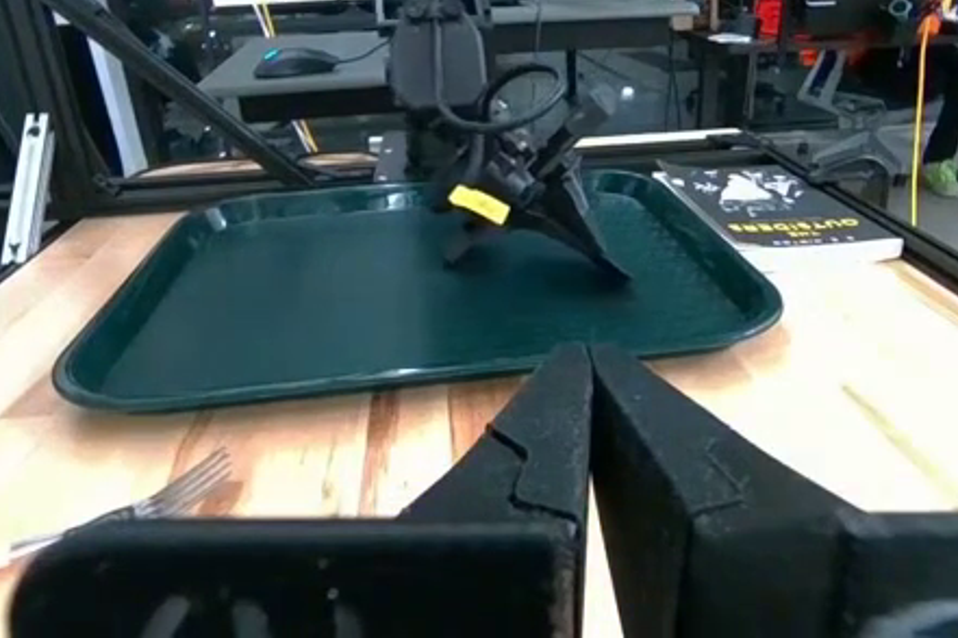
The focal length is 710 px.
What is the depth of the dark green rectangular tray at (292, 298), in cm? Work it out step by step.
Actual span ≈ 44.3 cm
Edges: (96, 316), (730, 247)
Span in pixels = √((730 − 96)² + (316 − 247)²) = 638 px
Depth = focal length × actual span / span in pixels = 710 × 44.3 / 638 = 49.3 cm
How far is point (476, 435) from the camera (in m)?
0.381
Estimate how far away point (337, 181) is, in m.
0.745
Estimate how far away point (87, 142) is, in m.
0.710
